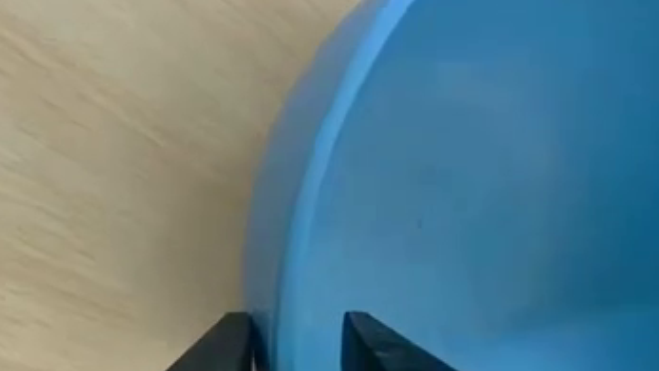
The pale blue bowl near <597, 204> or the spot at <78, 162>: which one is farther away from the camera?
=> The pale blue bowl near <597, 204>
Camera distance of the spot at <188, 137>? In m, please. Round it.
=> 0.15m
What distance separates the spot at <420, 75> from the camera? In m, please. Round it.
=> 0.16m
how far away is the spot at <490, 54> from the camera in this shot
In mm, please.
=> 161mm
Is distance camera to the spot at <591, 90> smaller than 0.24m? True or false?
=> True
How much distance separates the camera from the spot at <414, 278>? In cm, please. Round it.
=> 17cm
